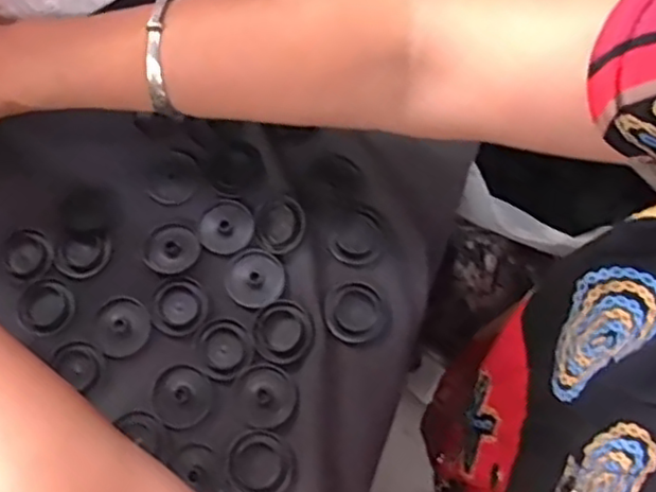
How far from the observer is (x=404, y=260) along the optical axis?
40.8 centimetres

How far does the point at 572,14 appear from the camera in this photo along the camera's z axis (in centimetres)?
26.6

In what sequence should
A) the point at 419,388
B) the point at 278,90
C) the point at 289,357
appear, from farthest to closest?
the point at 419,388 → the point at 289,357 → the point at 278,90

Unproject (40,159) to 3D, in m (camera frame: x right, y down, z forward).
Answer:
(-0.180, -0.054, 0.402)

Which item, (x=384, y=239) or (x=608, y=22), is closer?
(x=608, y=22)

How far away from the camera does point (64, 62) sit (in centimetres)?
33.6

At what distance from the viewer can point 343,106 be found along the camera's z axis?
0.329 metres

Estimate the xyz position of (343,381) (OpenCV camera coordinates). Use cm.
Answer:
(0.7, 7.4, 38.5)

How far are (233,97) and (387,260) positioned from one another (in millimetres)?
137

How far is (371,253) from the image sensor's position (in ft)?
1.334

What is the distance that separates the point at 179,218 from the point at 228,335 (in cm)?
7.7

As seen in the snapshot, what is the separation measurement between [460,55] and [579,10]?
0.151ft

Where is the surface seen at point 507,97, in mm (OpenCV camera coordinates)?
(71, -61, 283)

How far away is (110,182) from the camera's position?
1.319 ft

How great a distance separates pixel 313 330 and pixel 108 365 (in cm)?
11.7

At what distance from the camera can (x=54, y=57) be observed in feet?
1.101

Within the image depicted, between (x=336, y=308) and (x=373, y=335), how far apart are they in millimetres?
25

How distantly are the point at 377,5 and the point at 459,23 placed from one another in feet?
0.122

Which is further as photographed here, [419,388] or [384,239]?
[419,388]

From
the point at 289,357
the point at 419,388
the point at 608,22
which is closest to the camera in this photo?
the point at 608,22

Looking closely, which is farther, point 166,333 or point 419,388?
point 419,388

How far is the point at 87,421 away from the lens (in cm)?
26.7

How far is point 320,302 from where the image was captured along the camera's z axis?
1.284 ft
